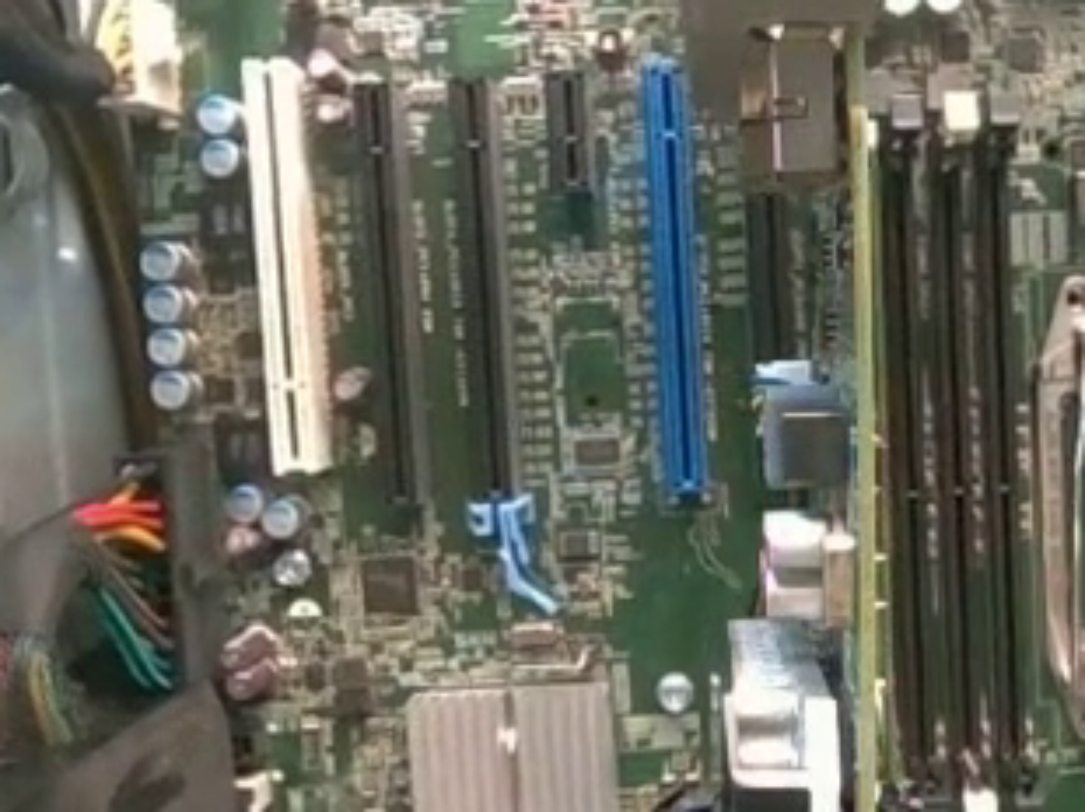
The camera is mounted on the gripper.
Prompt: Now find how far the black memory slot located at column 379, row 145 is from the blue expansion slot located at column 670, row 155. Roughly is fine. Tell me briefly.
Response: Close to 6 cm.

